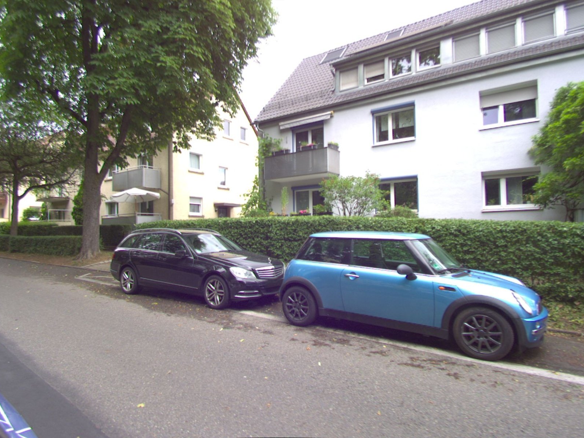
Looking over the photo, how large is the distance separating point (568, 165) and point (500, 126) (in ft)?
10.4

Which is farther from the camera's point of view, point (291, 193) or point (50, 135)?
point (50, 135)

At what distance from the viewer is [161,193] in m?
23.5

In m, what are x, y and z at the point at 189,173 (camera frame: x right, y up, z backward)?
(-6.78, 2.94, -23.89)

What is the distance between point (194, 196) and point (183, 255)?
58.7 feet

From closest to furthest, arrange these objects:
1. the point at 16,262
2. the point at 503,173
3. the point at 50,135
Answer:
the point at 503,173, the point at 16,262, the point at 50,135

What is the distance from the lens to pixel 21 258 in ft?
58.9

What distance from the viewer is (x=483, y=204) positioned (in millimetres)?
13151

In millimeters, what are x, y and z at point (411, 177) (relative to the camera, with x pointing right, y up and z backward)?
(4674, 1599, -14442)

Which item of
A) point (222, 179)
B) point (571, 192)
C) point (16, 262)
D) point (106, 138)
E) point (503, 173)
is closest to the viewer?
point (571, 192)

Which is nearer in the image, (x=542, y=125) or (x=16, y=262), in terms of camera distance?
(x=542, y=125)

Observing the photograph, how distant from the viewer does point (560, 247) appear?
6055 millimetres

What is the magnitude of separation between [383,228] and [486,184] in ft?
26.0

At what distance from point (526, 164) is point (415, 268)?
1042 cm

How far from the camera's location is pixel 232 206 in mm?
25843

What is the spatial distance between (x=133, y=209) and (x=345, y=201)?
1769cm

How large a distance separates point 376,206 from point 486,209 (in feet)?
13.5

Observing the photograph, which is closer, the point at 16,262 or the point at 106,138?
the point at 106,138

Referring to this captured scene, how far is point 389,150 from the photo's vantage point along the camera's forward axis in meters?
15.0

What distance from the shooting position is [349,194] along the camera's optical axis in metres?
12.9

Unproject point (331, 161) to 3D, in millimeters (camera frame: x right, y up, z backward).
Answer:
(1745, 2510, -16349)

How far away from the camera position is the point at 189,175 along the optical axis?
78.3 ft

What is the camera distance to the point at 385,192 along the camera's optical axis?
526 inches
